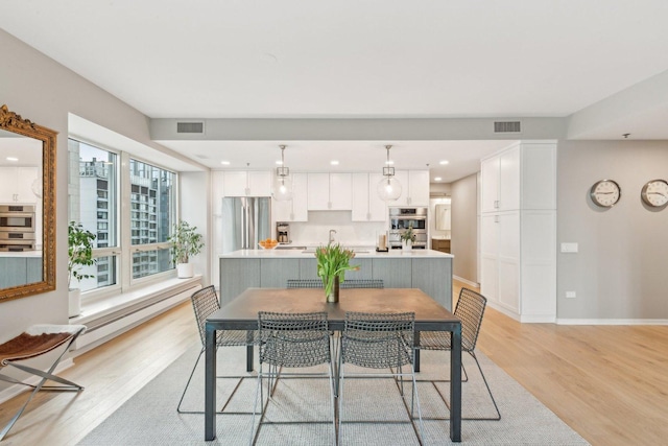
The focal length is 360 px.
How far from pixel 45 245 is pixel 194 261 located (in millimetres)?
3842

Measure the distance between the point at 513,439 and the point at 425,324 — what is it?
34.7 inches

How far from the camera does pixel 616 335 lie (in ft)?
14.1

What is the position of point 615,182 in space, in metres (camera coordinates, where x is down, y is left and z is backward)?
(-0.54, -3.75, -4.78)

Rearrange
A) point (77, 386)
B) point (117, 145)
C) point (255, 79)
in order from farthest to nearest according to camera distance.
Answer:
point (117, 145) > point (255, 79) > point (77, 386)

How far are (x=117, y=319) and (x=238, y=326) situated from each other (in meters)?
2.75

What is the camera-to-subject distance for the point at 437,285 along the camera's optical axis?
4.60 metres

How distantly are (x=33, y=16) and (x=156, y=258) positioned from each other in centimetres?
427

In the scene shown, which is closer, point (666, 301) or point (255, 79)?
point (255, 79)

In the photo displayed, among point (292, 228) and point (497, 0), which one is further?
point (292, 228)

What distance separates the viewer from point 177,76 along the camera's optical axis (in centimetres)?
340

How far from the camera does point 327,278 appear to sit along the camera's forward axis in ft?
9.41

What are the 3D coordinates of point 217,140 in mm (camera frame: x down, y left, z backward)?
(-1100, 1553, -4781)

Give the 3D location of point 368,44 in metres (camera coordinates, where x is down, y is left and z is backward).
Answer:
(-1.39, -0.27, -2.79)

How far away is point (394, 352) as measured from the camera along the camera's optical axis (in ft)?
7.50

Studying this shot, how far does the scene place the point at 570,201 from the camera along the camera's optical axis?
481 centimetres

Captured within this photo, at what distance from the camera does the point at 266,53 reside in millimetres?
2949

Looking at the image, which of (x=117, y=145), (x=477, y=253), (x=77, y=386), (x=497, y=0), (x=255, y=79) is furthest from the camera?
(x=477, y=253)

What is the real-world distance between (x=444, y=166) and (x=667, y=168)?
308 cm

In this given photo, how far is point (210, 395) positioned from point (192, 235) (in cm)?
478

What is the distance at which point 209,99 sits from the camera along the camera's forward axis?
404 cm

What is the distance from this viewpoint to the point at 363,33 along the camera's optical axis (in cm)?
264

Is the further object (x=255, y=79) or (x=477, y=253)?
(x=477, y=253)
